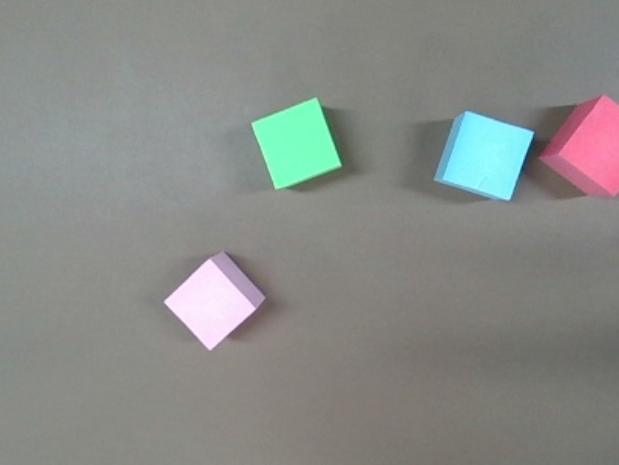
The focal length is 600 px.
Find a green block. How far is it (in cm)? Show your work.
Location: (294, 138)
Opposite edges: (284, 110), (310, 178)
Span in the image = √((310 − 284)² + (178 − 110)²) = 73 px
Real span ≈ 6.1 cm
Distance from the camera = focal length × real span / span in the image = 600 × 6.1 / 73 = 50.1 cm
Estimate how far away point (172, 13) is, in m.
0.55
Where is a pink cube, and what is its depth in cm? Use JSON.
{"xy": [602, 144], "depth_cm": 49.7}
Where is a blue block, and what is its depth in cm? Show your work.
Location: (487, 149)
Opposite edges: (446, 144), (520, 167)
Span in the image = √((520 − 446)² + (167 − 144)²) = 77 px
Real span ≈ 6.5 cm
Distance from the camera = focal length × real span / span in the image = 600 × 6.5 / 77 = 50.6 cm
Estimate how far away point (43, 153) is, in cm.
58.2
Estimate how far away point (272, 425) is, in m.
0.62
